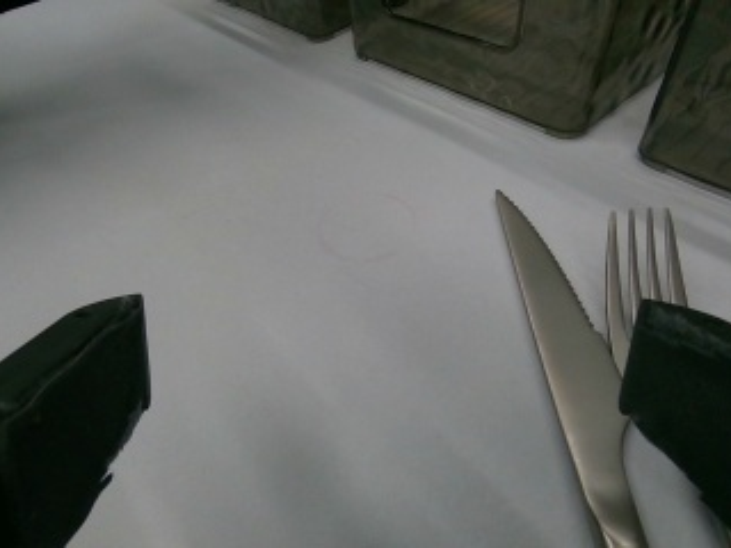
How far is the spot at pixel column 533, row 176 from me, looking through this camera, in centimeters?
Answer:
21.2 centimeters
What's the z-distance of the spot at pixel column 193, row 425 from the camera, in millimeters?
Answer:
157 millimeters
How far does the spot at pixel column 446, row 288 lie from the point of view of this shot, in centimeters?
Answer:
18.0 centimeters
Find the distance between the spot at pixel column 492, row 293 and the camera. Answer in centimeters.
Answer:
17.7 centimeters
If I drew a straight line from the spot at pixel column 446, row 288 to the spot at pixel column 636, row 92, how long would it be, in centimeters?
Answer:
14.3 centimeters
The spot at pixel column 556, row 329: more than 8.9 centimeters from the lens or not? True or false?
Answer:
true
